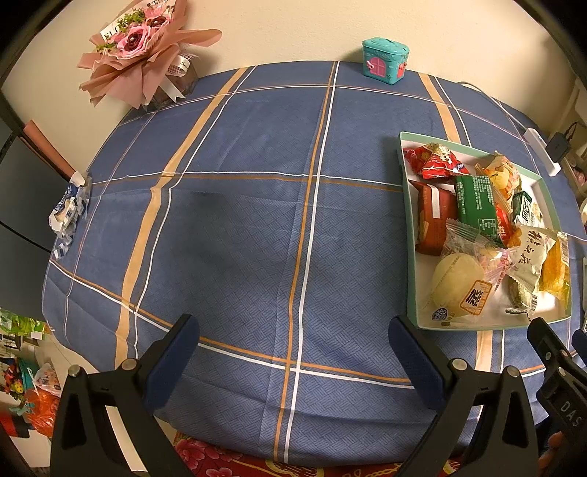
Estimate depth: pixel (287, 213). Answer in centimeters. Its depth is about 24.2 centimeters.
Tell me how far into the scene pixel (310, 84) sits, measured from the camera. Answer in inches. The depth is 13.3 inches.
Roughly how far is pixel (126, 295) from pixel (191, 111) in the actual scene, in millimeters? They're about 376 millimeters apart.
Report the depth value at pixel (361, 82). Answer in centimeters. Roughly 32.6 centimeters from the viewpoint.
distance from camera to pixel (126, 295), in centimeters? About 23.6 centimeters.
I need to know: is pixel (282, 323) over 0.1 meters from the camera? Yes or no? Yes.
